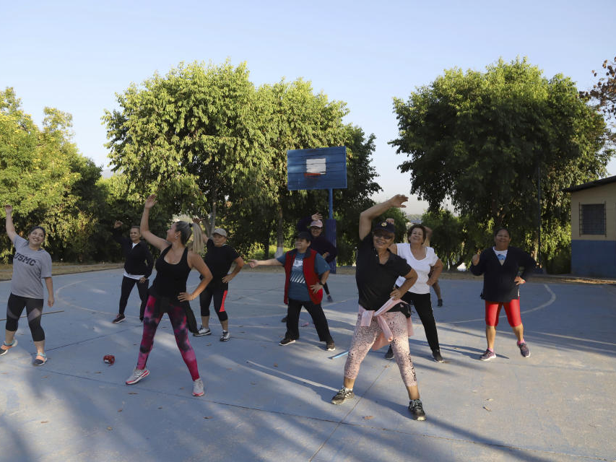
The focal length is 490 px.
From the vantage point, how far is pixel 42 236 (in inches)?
256

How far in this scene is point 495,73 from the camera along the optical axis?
85.5ft

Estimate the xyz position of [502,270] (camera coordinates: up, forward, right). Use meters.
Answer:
(-0.52, 6.56, 2.56)

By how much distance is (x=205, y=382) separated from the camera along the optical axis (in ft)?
18.3

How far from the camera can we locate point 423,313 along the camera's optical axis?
6.61 m

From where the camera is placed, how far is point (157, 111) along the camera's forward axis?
24.8m

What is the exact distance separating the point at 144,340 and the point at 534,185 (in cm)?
2467

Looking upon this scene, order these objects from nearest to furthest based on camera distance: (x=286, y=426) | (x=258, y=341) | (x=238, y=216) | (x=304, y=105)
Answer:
(x=286, y=426) → (x=258, y=341) → (x=304, y=105) → (x=238, y=216)

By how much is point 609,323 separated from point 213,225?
23190 millimetres

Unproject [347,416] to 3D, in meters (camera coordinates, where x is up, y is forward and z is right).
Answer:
(-1.72, 4.60, 0.37)

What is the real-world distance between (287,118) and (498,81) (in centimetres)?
1289

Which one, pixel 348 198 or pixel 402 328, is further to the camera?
pixel 348 198

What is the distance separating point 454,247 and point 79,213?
28.0 m

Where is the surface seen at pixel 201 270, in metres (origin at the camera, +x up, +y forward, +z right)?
(-0.41, 5.14, -1.11)

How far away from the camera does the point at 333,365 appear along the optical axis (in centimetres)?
636

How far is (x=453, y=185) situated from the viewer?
27.8 metres

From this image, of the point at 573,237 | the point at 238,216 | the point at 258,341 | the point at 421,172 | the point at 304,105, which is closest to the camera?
the point at 258,341

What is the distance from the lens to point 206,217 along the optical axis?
30.3 m

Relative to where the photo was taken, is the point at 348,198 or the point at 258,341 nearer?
the point at 258,341

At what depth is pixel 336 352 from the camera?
7085 mm

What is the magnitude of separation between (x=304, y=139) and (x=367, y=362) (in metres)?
27.0

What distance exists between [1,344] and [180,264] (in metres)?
4.13

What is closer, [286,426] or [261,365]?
[286,426]
